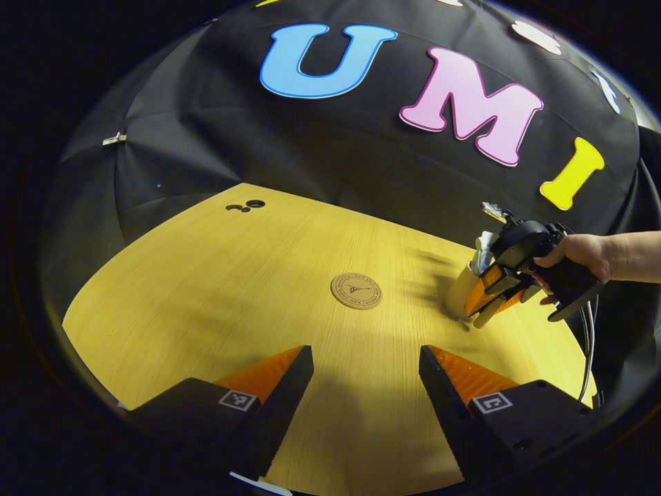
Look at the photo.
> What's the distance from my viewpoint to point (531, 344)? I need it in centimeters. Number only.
26.0
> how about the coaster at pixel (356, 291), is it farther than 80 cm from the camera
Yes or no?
No.
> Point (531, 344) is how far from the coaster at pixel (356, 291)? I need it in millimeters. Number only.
389
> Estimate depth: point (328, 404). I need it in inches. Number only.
7.2
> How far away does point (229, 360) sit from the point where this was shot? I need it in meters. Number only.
0.205
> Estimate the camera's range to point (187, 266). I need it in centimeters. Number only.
31.7
